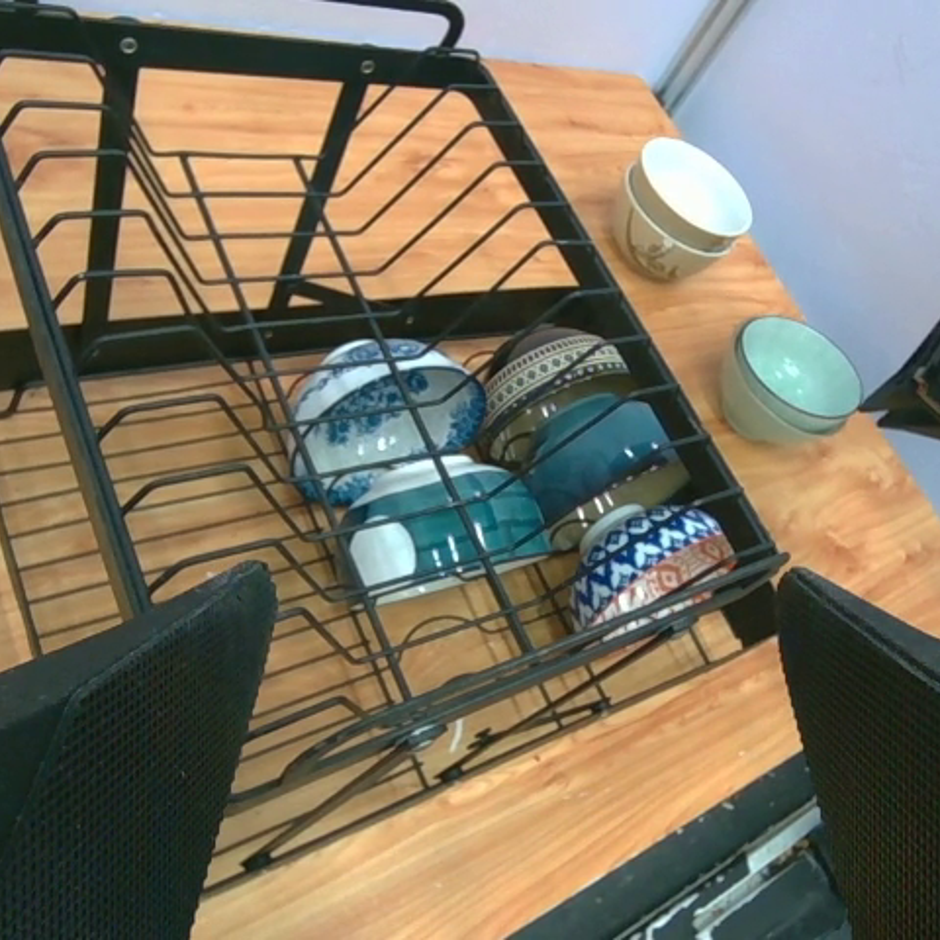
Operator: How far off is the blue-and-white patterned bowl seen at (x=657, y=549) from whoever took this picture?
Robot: Around 465 mm
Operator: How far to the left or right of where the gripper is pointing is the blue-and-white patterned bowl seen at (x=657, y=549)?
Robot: Right by 70 mm
